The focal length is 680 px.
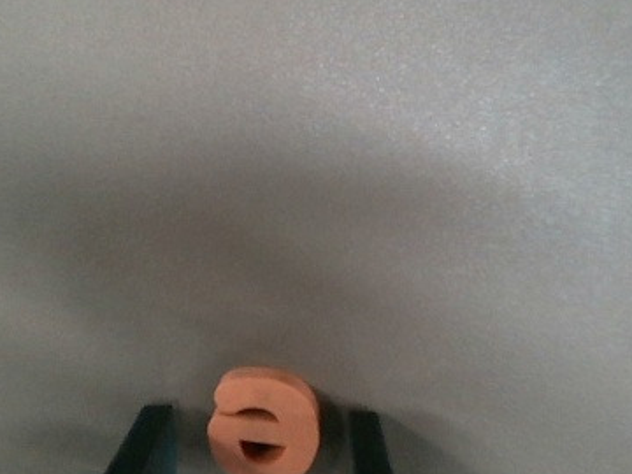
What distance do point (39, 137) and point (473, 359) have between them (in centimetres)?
11.2

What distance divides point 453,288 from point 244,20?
77 mm

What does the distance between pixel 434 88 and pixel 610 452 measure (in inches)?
3.59

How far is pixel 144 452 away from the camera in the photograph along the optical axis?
0.14 m

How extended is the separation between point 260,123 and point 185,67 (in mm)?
21

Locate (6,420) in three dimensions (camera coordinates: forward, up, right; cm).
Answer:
(16.4, -4.4, -7.4)

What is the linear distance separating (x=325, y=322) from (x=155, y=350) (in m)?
0.04

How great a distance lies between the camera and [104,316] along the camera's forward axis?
0.16m

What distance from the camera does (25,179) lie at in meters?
0.16

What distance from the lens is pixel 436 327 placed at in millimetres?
156

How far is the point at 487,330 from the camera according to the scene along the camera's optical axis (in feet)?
0.51

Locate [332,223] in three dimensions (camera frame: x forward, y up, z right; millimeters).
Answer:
(154, 3, 4)

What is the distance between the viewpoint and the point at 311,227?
155mm

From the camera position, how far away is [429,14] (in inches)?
5.82

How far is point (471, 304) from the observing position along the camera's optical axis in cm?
15.5

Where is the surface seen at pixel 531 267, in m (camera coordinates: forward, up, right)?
(0.153, -0.007, 0.048)

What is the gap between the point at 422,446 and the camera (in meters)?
0.16

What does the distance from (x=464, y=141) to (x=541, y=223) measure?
0.082ft
